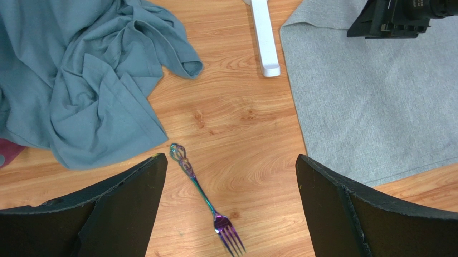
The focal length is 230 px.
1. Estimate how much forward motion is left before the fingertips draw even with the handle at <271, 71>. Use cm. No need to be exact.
26
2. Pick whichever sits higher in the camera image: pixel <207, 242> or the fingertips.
the fingertips
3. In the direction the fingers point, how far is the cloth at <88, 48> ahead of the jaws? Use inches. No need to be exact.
10
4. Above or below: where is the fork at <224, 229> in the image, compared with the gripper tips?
below
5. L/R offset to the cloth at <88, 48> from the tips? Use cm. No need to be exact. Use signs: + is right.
-24
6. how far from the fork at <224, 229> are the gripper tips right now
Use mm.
261
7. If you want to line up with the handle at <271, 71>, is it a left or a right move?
right
